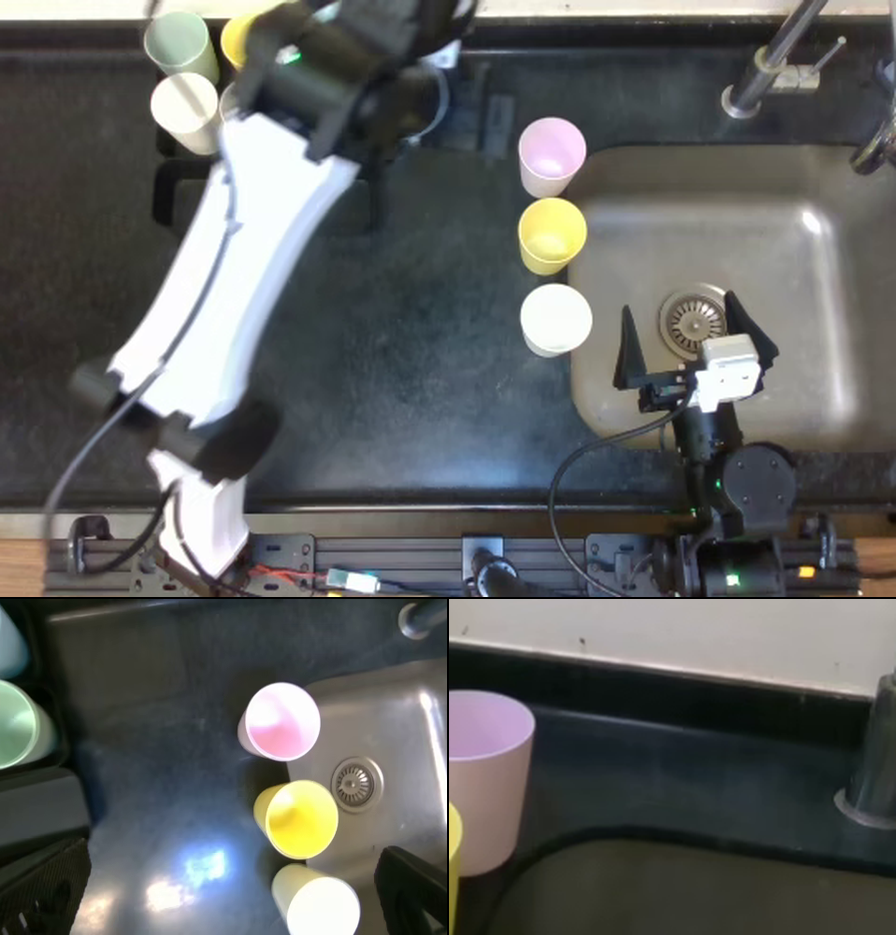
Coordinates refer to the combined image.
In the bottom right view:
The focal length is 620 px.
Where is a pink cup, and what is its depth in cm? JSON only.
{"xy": [459, 764], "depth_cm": 29.2}
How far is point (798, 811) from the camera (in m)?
0.41
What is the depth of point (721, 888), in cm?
35.1
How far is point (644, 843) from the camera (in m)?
0.38
